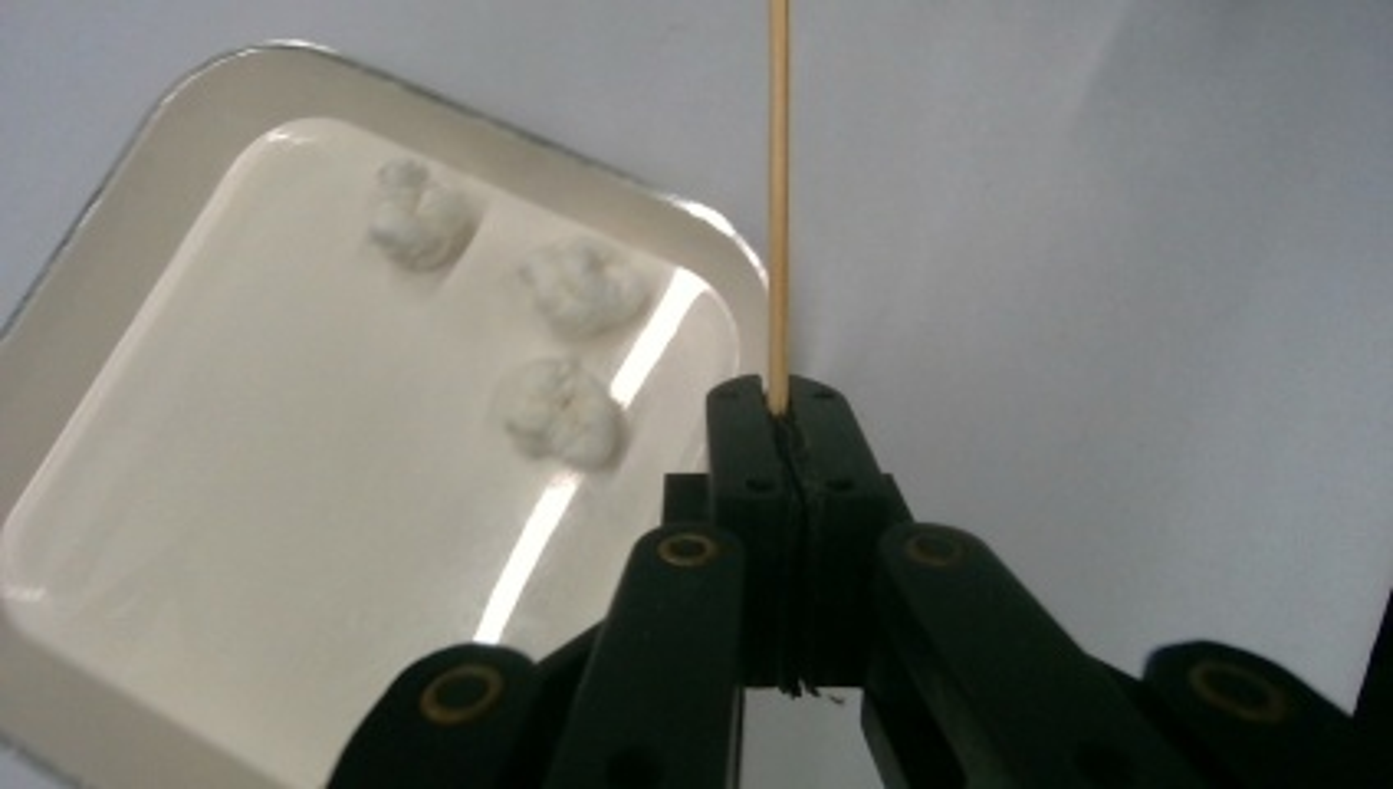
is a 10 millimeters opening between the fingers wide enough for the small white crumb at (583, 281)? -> Nope.
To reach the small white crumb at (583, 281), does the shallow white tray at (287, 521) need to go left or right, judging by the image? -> right
